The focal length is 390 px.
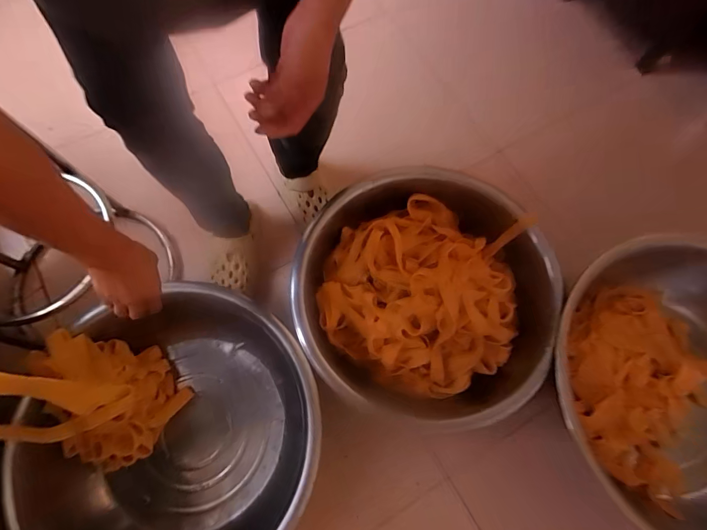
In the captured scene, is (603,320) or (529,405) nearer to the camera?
(529,405)

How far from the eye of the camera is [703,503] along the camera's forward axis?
2.572 feet

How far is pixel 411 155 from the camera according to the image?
1.423m

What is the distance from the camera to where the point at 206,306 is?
36.24 inches

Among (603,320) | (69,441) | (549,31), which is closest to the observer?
(69,441)

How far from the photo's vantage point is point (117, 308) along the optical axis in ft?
1.822

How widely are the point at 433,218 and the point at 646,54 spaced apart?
0.938 metres

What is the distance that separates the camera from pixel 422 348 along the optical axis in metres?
0.801

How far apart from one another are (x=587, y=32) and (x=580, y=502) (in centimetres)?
129.6

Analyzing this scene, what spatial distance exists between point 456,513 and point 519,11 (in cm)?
145.1

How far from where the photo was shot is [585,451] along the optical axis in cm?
70.5

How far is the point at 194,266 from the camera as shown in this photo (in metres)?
0.922

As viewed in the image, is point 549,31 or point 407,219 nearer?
point 407,219

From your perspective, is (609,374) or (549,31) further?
(549,31)

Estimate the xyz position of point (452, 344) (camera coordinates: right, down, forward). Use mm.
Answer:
(201, 162, 800)

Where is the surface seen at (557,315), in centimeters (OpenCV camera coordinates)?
(40.8, 10.2, 78.7)

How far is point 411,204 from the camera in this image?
895mm

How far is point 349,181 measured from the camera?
1.550m

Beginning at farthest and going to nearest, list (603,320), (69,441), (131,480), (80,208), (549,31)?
(549,31)
(603,320)
(131,480)
(69,441)
(80,208)

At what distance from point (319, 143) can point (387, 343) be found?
1.452ft

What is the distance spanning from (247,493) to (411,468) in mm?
333

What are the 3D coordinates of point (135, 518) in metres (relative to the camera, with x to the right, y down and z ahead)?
(-0.430, 0.500, 0.776)

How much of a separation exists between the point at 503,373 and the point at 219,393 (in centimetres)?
63.8
